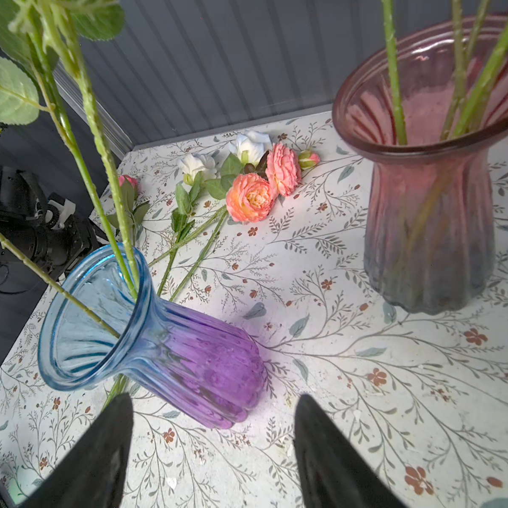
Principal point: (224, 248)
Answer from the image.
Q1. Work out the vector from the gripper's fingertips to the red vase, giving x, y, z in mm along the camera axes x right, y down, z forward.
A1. (164, -47, 119)

